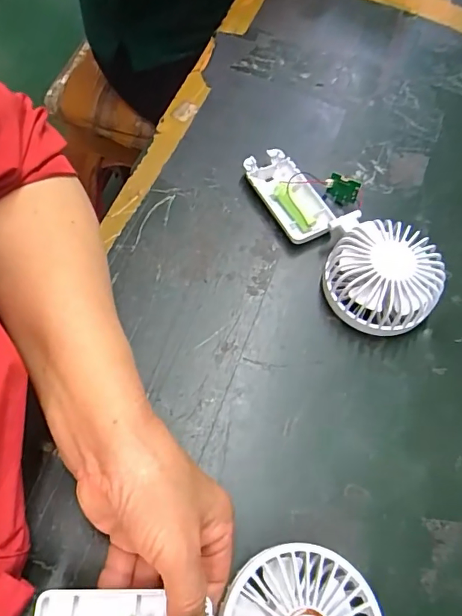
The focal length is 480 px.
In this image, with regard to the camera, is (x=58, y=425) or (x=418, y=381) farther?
(x=418, y=381)

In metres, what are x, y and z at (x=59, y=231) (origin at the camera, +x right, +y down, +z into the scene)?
(-0.100, -0.044, 0.277)

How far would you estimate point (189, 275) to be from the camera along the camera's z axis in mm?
385

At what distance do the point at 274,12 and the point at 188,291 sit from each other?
354mm

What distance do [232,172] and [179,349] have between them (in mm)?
172

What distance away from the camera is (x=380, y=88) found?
1.583ft

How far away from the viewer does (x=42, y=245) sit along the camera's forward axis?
0.270 m

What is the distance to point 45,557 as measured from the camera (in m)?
0.292

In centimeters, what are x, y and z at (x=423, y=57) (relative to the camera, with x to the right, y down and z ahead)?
(20.4, -26.6, 50.6)

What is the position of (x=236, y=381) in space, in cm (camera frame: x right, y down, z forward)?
(0.4, 5.4, 34.8)

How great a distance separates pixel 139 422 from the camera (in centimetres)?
24.9

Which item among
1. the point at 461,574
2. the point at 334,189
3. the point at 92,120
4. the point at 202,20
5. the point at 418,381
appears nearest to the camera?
the point at 461,574

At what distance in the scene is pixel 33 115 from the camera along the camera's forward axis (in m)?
0.290

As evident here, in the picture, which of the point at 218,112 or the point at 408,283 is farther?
the point at 218,112

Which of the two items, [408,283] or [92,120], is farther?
[92,120]

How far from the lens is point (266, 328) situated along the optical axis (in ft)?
1.218

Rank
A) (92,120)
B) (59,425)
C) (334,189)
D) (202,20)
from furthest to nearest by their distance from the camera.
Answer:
(92,120), (202,20), (334,189), (59,425)

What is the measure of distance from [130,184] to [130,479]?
269 mm

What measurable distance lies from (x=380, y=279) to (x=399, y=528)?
16.9 cm

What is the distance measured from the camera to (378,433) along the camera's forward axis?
0.338 meters

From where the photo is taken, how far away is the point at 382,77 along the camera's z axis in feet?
1.595

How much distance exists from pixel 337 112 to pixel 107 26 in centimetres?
33.4

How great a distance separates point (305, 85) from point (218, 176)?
0.153m
